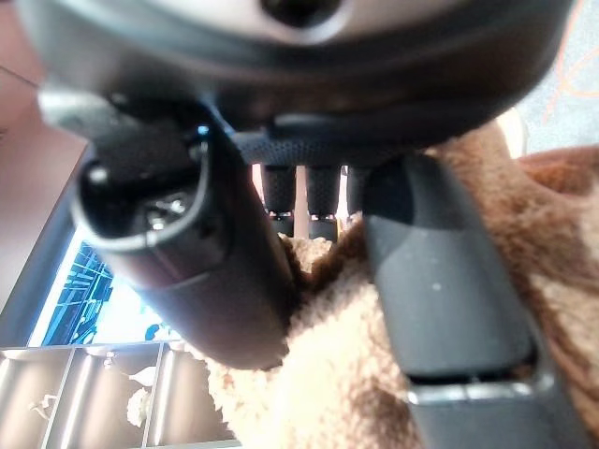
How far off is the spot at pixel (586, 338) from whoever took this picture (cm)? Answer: roughly 6.0cm
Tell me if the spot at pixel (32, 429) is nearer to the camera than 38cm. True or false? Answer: false
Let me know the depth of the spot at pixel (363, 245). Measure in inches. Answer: roughly 2.9in
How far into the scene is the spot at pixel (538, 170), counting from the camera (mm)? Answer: roughly 81mm
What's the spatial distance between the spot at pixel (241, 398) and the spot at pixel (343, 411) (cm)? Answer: roughly 3.8cm
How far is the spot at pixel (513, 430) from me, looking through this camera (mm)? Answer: roughly 51mm
